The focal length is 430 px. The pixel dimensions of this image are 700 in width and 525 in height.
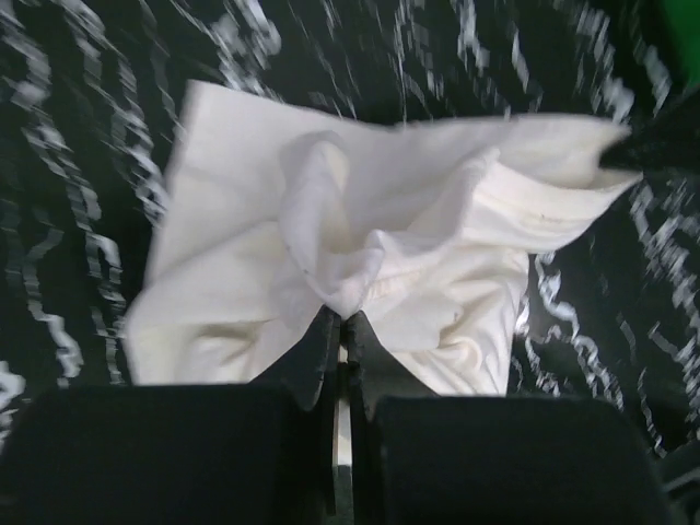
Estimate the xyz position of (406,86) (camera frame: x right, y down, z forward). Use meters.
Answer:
(0.049, -0.162, 0.384)

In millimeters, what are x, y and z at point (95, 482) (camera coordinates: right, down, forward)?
(-18, 15, 30)

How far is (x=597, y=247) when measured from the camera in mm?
408

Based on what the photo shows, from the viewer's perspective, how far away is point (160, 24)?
0.353 meters

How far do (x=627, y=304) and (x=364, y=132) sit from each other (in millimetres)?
302

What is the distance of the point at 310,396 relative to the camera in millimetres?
75

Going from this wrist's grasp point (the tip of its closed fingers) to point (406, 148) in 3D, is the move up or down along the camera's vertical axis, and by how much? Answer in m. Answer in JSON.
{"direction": "up", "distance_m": 0.118}

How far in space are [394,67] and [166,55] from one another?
0.195 metres

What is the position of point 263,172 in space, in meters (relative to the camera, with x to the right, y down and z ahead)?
(-0.074, -0.079, 0.357)

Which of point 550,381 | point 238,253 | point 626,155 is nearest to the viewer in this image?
point 626,155

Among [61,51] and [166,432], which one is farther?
[61,51]

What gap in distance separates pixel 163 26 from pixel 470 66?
0.272 metres

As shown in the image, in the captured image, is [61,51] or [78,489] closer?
[78,489]

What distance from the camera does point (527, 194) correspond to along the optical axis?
266 mm

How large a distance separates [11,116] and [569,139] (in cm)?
41.9

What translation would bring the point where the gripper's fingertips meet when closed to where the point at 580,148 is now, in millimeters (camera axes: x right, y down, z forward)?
(154, -98, 132)

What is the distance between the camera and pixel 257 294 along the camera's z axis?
0.300 m

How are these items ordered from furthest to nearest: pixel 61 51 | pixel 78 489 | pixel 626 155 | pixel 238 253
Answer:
pixel 61 51
pixel 238 253
pixel 626 155
pixel 78 489

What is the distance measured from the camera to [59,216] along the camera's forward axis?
33.7 cm

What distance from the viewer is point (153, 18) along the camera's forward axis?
352mm

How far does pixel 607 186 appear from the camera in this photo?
27.3 cm

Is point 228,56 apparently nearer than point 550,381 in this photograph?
Yes

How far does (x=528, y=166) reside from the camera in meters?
0.289

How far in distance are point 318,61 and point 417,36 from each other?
0.311ft

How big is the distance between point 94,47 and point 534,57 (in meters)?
0.390

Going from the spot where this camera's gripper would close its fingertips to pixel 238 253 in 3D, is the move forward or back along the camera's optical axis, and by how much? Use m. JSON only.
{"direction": "forward", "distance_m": 0.166}

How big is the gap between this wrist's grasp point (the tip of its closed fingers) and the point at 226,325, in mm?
177
